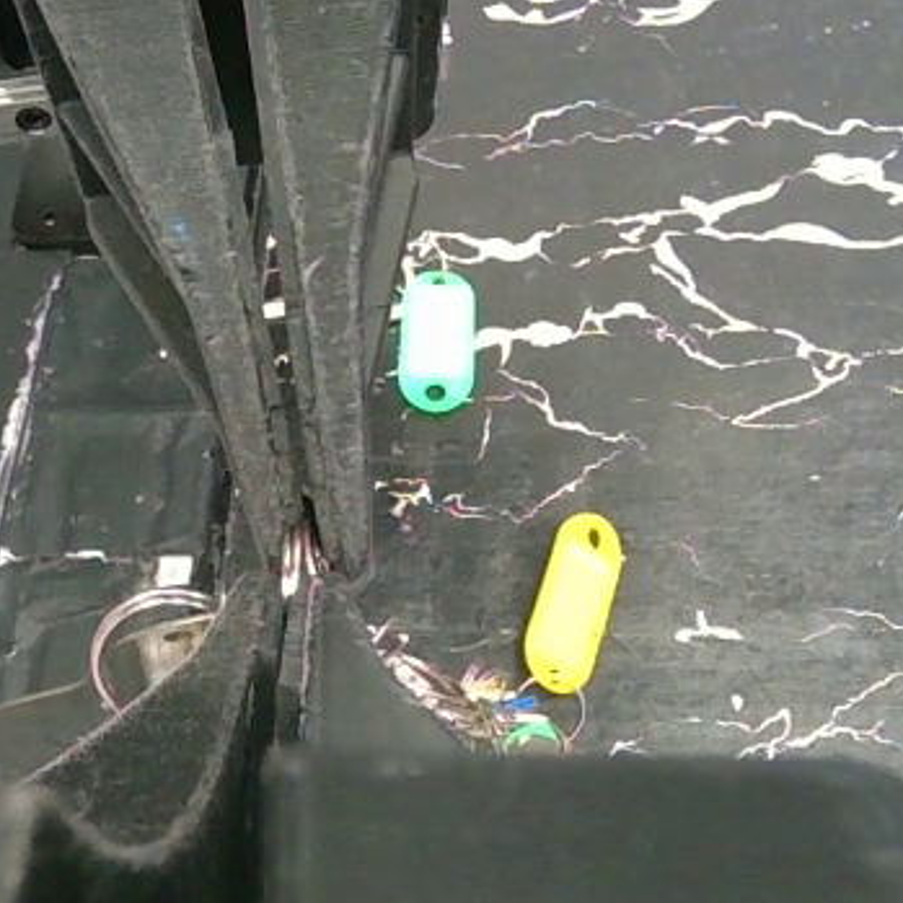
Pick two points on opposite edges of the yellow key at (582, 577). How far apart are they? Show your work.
Real size ~ 4.9 cm
Endpoints: (547, 690), (601, 517)
Size in pixels = sqrt((601 - 547)**2 + (690 - 517)**2) = 181 px
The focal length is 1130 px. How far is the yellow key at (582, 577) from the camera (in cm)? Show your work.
Distance from the camera = focal length * real size / size in pixels = 1130 * 4.9 / 181 = 30.6 cm
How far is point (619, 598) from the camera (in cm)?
29.9
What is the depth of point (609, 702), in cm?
28.8
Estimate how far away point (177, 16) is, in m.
0.13
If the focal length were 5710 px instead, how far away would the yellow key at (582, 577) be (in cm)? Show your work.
Distance from the camera = focal length * real size / size in pixels = 5710 * 4.9 / 181 = 154.6 cm
